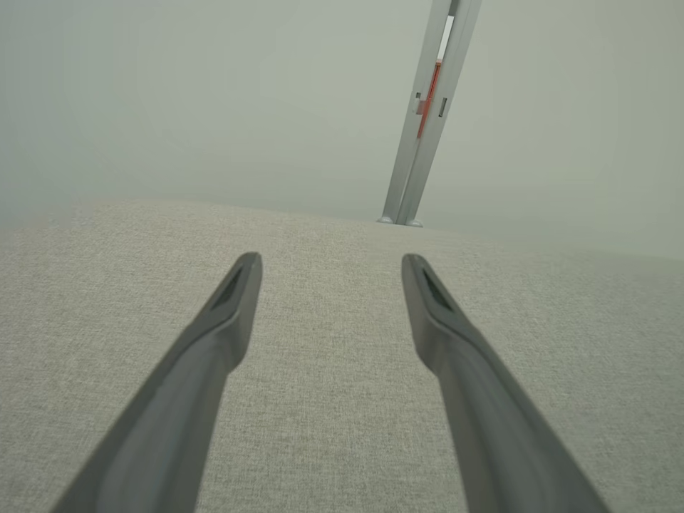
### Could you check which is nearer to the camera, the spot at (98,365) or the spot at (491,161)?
Looks like the spot at (98,365).

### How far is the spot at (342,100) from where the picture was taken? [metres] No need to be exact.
Roughly 0.64 m from the viewpoint.

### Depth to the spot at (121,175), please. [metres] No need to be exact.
0.69 m or so.

